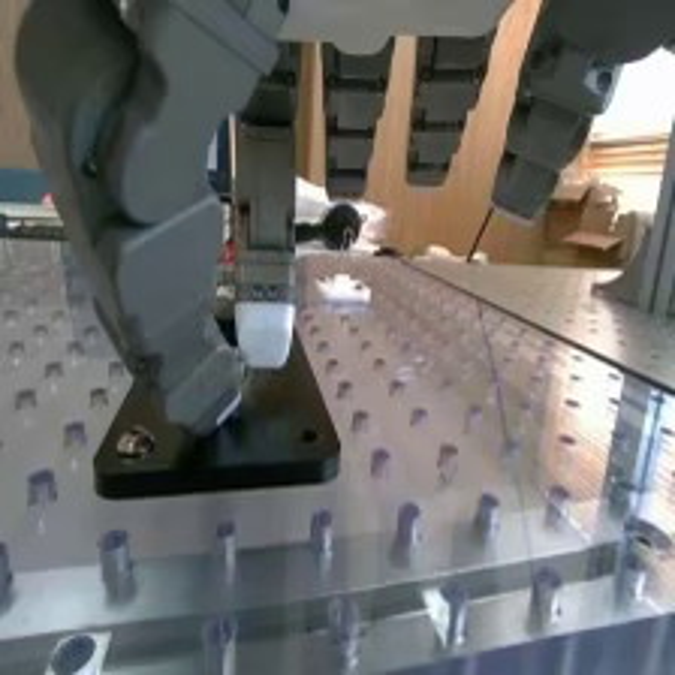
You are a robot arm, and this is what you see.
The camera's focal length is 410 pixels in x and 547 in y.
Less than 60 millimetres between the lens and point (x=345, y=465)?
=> no
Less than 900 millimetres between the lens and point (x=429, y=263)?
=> yes
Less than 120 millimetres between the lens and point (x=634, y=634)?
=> yes
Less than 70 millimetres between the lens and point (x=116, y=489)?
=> no
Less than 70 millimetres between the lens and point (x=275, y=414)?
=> no
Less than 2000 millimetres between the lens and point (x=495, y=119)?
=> no
